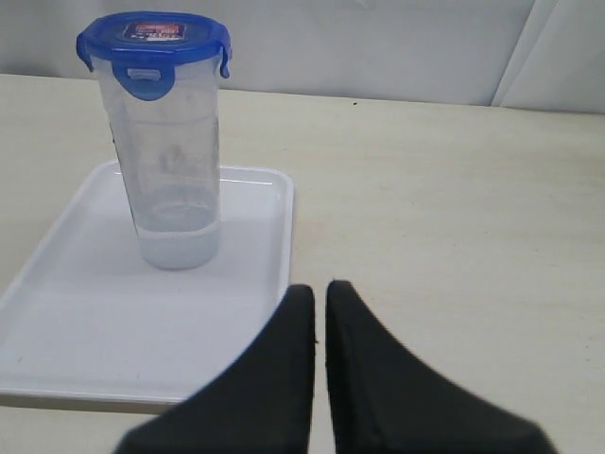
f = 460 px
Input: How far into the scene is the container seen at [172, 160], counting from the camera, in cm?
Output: 31.0 centimetres or so.
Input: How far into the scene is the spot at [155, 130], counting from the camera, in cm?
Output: 29.1 centimetres or so.
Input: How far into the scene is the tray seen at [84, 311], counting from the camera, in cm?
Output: 34.5 centimetres or so.
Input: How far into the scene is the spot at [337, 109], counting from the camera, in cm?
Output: 65.9 centimetres or so.
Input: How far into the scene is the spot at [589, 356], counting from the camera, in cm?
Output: 35.4 centimetres or so.
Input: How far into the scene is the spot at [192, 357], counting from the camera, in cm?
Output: 32.3 centimetres or so.
